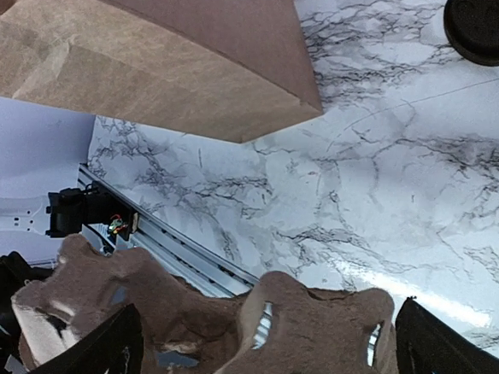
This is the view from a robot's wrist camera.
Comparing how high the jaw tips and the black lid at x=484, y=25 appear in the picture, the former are lower.
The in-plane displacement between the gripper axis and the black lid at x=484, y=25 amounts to 20 centimetres to the right and 13 centimetres up.
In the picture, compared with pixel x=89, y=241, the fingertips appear lower.
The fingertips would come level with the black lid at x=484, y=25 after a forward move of 17 centimetres.
